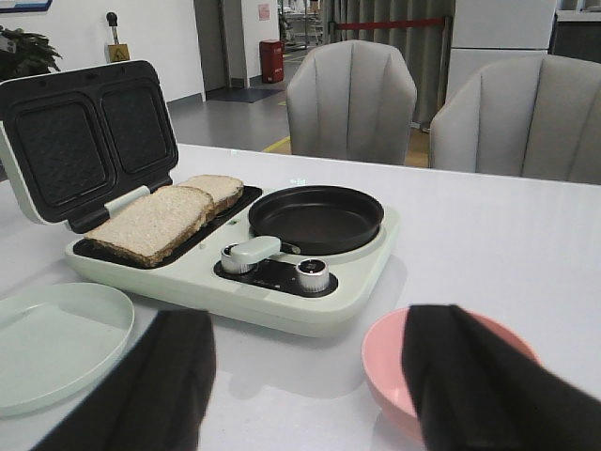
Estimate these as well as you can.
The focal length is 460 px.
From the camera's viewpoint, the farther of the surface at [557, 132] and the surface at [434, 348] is the surface at [557, 132].
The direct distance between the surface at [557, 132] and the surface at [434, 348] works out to 130 centimeters.
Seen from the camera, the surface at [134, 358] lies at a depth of 9 centimeters.
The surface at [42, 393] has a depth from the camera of 41 centimeters.
